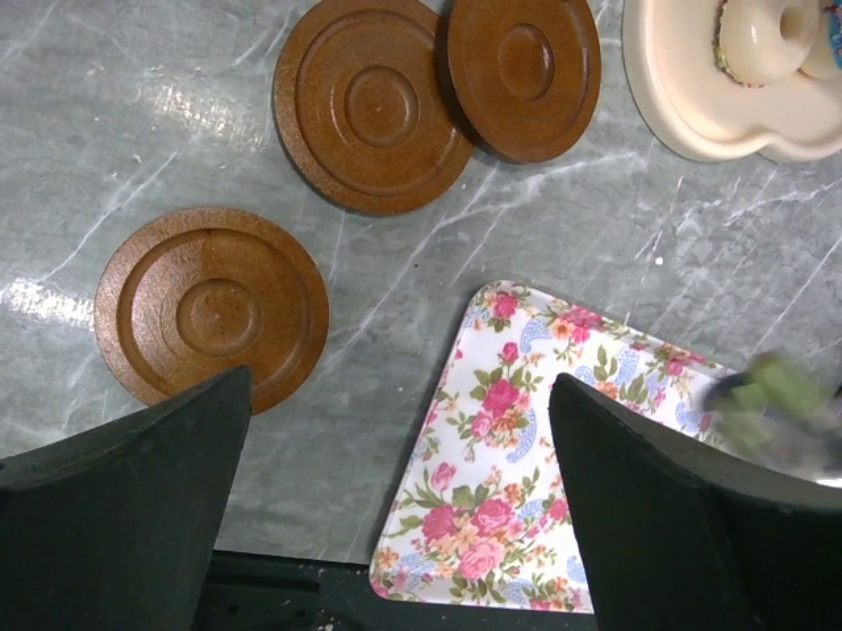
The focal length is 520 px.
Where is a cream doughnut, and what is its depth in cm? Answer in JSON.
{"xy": [765, 36], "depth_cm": 32.0}
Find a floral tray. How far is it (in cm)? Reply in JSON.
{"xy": [478, 533], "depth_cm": 35.3}
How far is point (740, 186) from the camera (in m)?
0.38
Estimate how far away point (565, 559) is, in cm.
39.0
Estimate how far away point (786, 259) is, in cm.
41.9
